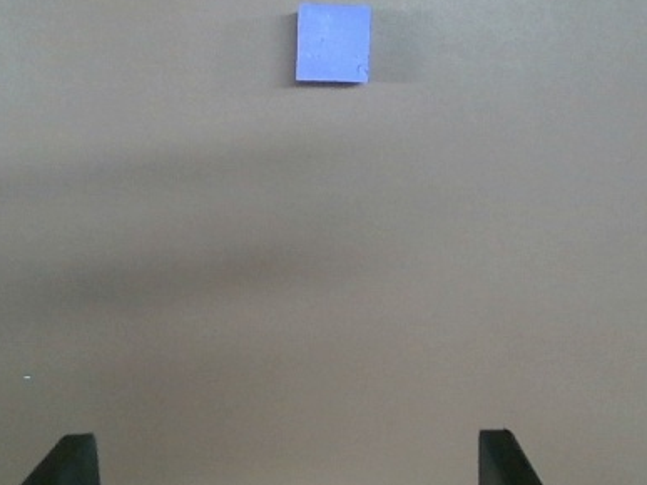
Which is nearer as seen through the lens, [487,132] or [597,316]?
[487,132]

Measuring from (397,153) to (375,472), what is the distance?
0.342 metres

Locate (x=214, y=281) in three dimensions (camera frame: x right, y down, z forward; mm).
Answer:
(-107, 38, 646)

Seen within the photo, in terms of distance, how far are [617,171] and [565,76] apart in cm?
10.4

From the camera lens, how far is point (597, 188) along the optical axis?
0.605m

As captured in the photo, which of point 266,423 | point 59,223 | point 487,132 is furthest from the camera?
point 266,423

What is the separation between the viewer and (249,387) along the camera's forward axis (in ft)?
2.221

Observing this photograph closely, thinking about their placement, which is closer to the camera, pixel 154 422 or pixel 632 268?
pixel 632 268

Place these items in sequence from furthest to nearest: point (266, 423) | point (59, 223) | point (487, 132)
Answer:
point (266, 423) > point (59, 223) > point (487, 132)

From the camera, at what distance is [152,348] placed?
2.195ft

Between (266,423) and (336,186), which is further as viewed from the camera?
(266,423)

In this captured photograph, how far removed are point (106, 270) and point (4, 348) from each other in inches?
5.61

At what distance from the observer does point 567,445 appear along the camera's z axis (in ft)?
2.239

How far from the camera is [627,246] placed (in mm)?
620

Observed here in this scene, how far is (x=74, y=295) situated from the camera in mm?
655

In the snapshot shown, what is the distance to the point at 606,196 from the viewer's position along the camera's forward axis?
0.607 m

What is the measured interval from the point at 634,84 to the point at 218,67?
15.01 inches

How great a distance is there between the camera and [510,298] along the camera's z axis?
640 millimetres

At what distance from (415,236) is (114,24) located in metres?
0.342

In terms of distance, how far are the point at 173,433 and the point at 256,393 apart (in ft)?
0.334

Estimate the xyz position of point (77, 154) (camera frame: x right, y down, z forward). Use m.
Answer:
(-0.234, -0.084, 0.614)

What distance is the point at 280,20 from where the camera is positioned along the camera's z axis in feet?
1.881

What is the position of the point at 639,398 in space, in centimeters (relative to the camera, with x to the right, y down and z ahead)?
(32.4, 16.0, 66.5)
